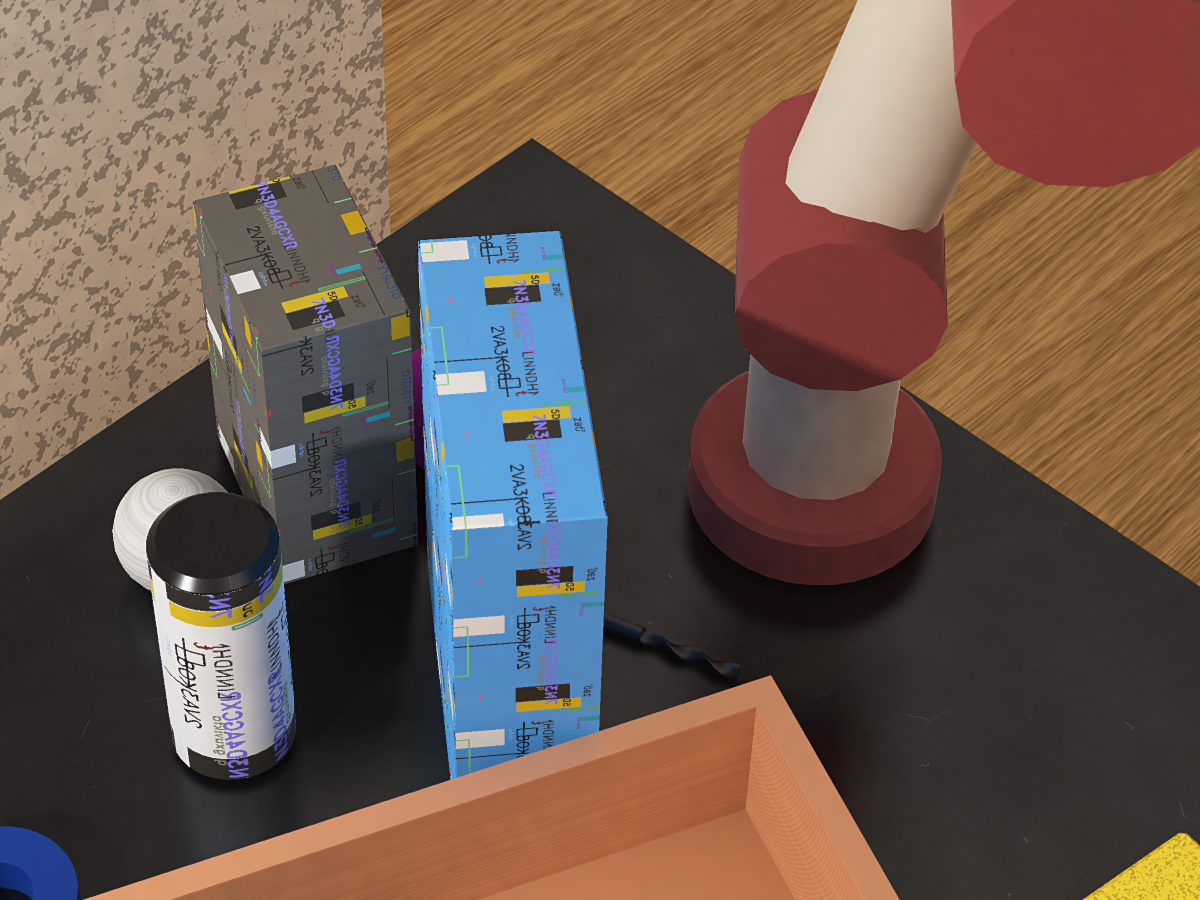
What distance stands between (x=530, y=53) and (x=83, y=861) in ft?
4.95

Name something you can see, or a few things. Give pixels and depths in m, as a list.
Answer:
- can [223,634]: 1.182 m

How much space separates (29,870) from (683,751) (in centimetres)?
27.1

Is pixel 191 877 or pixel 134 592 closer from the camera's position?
pixel 191 877

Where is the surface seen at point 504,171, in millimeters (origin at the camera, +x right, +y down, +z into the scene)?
(-49, -143, 1518)

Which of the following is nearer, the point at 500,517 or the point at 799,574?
the point at 500,517

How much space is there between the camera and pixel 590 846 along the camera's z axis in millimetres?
1226

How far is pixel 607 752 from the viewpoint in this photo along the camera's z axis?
3.883 feet

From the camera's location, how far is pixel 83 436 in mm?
1602

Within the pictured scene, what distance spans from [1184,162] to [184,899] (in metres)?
1.63

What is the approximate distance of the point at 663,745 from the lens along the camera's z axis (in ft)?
3.92

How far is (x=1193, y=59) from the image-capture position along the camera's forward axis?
3.027 feet

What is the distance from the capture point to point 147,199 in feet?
5.03

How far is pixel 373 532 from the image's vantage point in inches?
52.39

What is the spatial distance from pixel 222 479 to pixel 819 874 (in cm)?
36.0

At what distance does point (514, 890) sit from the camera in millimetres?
1224

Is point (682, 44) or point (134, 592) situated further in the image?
point (682, 44)

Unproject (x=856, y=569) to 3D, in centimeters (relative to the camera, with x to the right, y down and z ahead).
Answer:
(11.5, 5.4, 133.1)
